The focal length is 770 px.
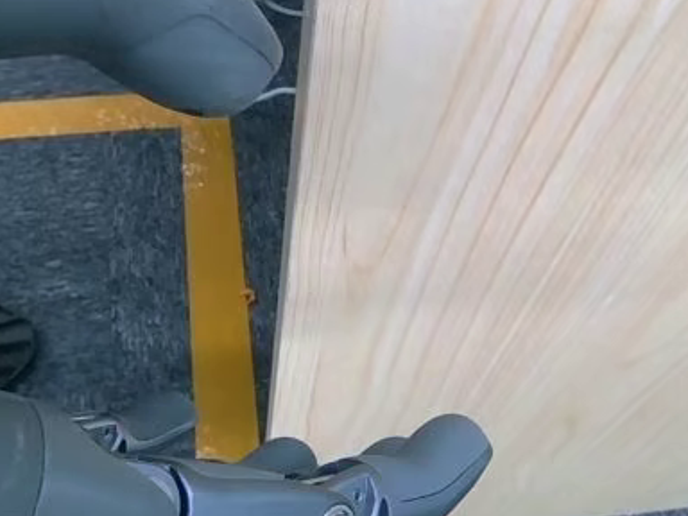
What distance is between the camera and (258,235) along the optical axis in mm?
879

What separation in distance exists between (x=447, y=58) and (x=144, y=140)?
0.781m

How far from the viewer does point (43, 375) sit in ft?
2.509

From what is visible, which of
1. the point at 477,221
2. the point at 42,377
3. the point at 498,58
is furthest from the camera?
the point at 42,377

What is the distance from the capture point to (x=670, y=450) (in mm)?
581

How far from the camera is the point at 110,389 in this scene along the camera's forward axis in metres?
0.765

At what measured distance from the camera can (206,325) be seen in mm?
813

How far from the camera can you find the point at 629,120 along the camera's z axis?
0.804ft

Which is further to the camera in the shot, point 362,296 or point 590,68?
point 362,296

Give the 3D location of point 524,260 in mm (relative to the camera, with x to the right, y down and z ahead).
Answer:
(70, 1, 310)

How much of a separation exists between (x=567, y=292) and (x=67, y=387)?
57.5 cm

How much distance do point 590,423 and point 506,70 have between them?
0.341 meters

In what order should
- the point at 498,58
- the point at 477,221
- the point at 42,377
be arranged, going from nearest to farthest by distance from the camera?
the point at 498,58 → the point at 477,221 → the point at 42,377

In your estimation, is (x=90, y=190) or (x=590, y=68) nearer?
(x=590, y=68)

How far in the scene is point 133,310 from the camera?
81.3 cm

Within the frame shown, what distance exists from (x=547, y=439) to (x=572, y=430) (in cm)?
1.8

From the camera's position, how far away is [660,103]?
0.785ft

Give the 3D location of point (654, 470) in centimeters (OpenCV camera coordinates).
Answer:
(23.9, 16.5, 62.2)

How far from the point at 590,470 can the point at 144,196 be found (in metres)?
0.561

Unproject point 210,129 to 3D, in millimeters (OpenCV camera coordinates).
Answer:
(-168, -160, 949)

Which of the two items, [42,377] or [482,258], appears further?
[42,377]

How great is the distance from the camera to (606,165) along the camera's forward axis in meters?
0.263

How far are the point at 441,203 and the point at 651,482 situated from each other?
1.616ft
